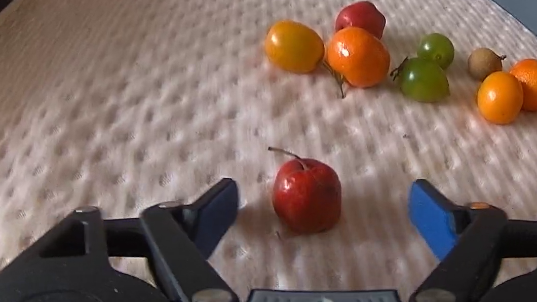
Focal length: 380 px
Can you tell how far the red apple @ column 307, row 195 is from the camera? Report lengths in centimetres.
About 14.6 centimetres.
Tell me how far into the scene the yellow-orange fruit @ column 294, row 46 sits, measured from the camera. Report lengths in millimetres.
About 234 millimetres.
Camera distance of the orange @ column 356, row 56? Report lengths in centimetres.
About 22.0 centimetres.
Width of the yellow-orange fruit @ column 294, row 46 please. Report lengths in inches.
About 1.5 inches.
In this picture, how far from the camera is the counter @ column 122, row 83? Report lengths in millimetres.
About 222 millimetres.
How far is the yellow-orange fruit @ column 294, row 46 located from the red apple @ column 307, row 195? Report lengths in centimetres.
About 11.3 centimetres.
